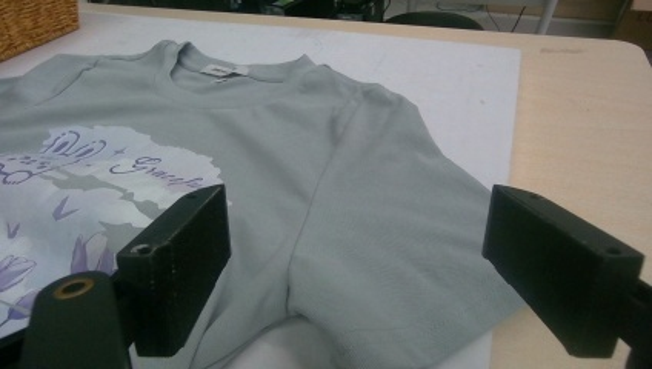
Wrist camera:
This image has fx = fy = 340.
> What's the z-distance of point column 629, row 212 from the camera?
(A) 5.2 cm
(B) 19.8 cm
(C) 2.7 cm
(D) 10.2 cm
(B)
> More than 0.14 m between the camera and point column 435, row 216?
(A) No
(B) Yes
(B)
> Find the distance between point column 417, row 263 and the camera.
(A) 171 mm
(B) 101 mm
(A)
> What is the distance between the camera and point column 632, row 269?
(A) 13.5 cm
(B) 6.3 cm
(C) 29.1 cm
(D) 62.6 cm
(B)
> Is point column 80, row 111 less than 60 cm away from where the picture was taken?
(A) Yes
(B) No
(A)
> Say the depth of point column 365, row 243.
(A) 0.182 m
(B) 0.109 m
(A)
